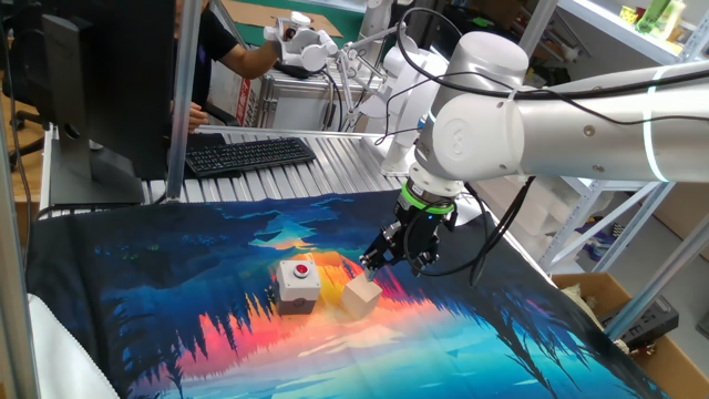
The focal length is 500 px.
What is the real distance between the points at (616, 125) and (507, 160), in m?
0.114
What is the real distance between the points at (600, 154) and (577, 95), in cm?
5.9
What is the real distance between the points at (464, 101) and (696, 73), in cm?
21.4
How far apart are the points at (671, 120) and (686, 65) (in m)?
0.053
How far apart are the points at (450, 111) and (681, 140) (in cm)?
23.0
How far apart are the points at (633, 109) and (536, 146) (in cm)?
9.3
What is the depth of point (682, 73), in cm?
39.9
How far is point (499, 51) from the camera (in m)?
0.631
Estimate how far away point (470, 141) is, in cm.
54.1
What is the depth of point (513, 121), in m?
0.502
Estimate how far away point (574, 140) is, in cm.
45.6
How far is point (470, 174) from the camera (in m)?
0.557
